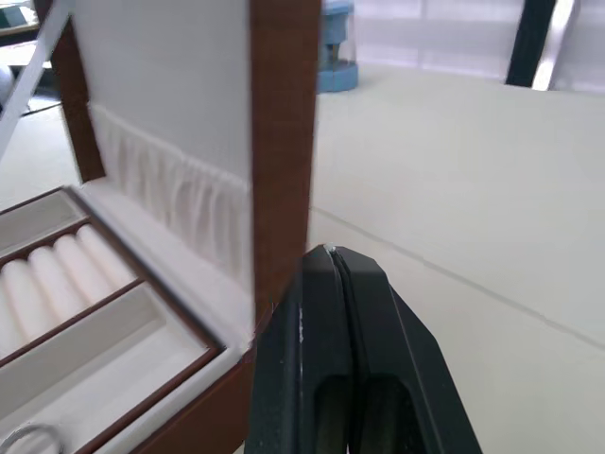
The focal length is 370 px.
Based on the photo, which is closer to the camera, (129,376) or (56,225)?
(129,376)

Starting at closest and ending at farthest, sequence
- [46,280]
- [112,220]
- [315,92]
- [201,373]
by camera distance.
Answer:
1. [315,92]
2. [201,373]
3. [46,280]
4. [112,220]

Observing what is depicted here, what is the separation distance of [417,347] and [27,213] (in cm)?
28.3

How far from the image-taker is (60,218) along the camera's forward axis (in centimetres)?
25.7

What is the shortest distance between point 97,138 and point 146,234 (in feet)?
0.331

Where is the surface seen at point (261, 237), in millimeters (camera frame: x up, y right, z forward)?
(-3, -13, 119)

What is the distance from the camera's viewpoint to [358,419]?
6.2 centimetres

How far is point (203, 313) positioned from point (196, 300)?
1.0 centimetres

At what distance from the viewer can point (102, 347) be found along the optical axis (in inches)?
6.64

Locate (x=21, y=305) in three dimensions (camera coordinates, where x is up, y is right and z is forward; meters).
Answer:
(-0.039, -0.143, 0.186)

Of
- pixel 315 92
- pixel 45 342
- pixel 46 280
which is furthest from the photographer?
pixel 46 280

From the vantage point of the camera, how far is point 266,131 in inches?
3.94

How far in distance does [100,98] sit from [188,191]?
119 millimetres

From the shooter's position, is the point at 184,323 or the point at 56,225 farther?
the point at 56,225

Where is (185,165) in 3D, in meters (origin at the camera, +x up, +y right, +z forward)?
(0.029, -0.054, 0.172)

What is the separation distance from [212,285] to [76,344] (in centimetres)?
6.5

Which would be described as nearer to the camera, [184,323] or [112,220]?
[184,323]

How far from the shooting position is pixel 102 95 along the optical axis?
0.783ft

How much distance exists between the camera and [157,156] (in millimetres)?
200

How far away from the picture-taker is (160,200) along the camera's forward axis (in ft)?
0.719

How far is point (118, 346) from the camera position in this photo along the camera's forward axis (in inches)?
6.69

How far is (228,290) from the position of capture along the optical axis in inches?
7.06

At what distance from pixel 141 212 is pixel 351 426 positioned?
219mm
